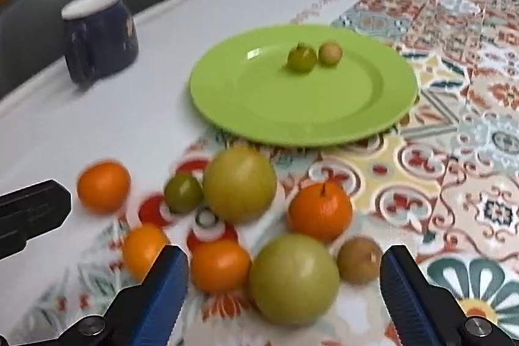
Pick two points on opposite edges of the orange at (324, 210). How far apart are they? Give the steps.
True size: about 3.7 cm
Opposite edges: (292, 199), (350, 220)
Apparent size = sqrt((350 - 292)^2 + (220 - 199)^2) = 62 px
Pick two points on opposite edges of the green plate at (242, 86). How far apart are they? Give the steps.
True size: about 21.6 cm
Opposite edges: (189, 86), (417, 86)
Apparent size = 417 - 189 = 228 px
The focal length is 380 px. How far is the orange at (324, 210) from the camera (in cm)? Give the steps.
Depth = focal length * true size / apparent size = 380 * 3.7 / 62 = 22.7 cm
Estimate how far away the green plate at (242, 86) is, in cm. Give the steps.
Depth = focal length * true size / apparent size = 380 * 21.6 / 228 = 36.0 cm
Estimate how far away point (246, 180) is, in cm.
23.1
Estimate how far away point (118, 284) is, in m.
0.22
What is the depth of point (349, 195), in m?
0.27
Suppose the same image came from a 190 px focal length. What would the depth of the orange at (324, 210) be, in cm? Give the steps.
Depth = focal length * true size / apparent size = 190 * 3.7 / 62 = 11.3 cm
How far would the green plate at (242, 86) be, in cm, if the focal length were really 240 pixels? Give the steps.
Depth = focal length * true size / apparent size = 240 * 21.6 / 228 = 22.7 cm
